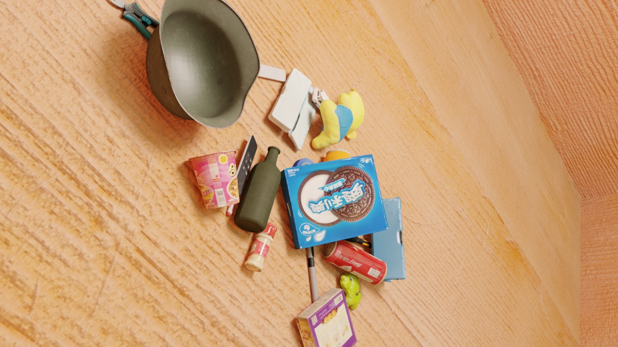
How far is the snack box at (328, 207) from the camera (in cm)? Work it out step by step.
Edges: (287, 210), (380, 189)
Real span parallel to the image plane ≈ 23.5 cm
Apparent span = √((380 - 287)² + (210 - 189)²) = 95 px
Focal length ≈ 440 px
Distance = focal length · real span / apparent span = 440 · 23.5 / 95 = 108.8 cm
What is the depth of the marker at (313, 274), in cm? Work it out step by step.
Edges: (309, 247), (315, 301)
Real span parallel to the image plane ≈ 13.3 cm
Apparent span = √((315 - 309)² + (301 - 247)²) = 54 px
Distance = focal length · real span / apparent span = 440 · 13.3 / 54 = 108.4 cm
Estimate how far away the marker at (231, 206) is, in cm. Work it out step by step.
Edges: (241, 162), (226, 215)
Real span parallel to the image plane ≈ 12.3 cm
Apparent span = √((241 - 226)² + (215 - 162)²) = 55 px
Distance = focal length · real span / apparent span = 440 · 12.3 / 55 = 98.4 cm
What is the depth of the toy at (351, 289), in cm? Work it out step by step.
Edges: (343, 274), (356, 308)
Real span parallel to the image plane ≈ 9.5 cm
Apparent span = √((356 - 343)² + (308 - 274)²) = 36 px
Distance = focal length · real span / apparent span = 440 · 9.5 / 36 = 116.1 cm
